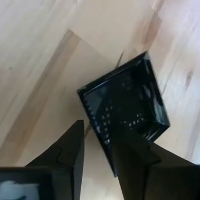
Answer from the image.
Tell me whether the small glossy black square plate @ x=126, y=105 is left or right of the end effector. From the hand's current position, the small glossy black square plate @ x=126, y=105 is to the right.
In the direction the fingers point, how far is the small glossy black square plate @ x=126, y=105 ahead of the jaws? The forward offset of the small glossy black square plate @ x=126, y=105 from the gripper's fingertips along the gripper's pointing direction is 2.8 centimetres.
